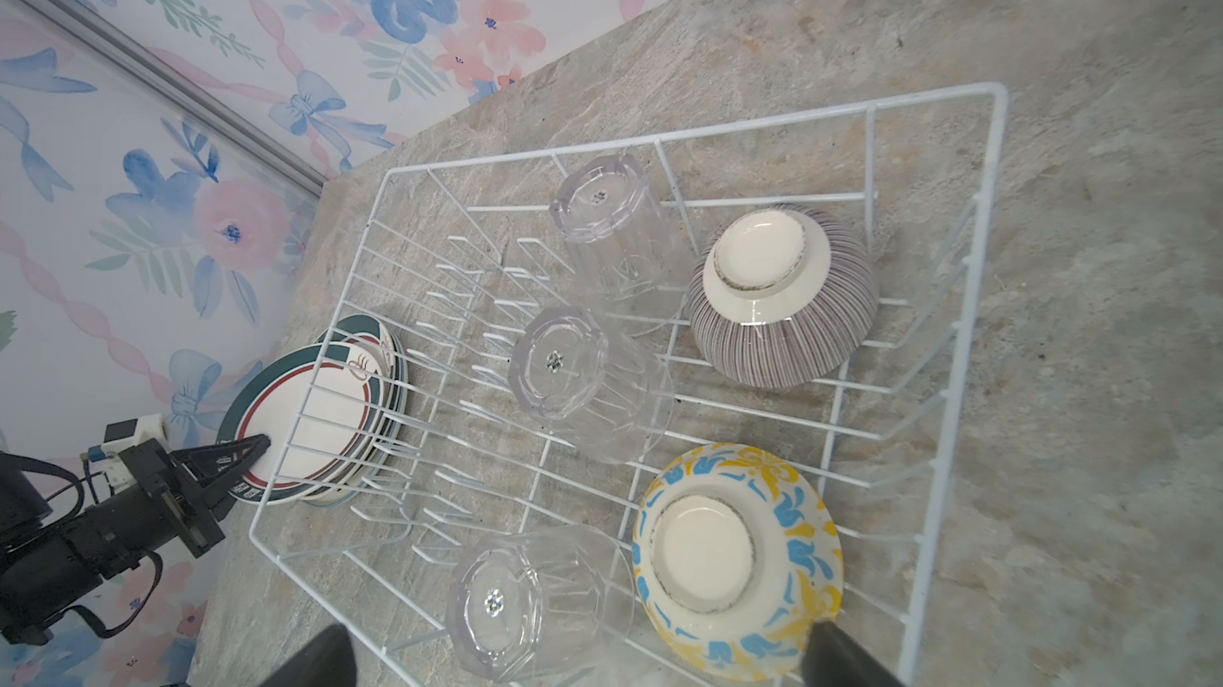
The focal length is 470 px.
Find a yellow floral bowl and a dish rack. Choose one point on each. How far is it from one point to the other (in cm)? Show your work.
Yellow floral bowl: at (739, 567), depth ≈ 22.4 cm
Dish rack: at (458, 268), depth ≈ 51.0 cm
Offset in the image plane ≈ 28.5 cm
Depth offset = 51.0 - 22.4 = 28.6 cm
Straight-line distance = √(offset in the image plane² + depth offset²) = √(28.5² + 28.6²) = 40.4 cm
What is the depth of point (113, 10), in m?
0.584
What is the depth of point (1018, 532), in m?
0.236
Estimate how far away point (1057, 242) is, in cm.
26.1
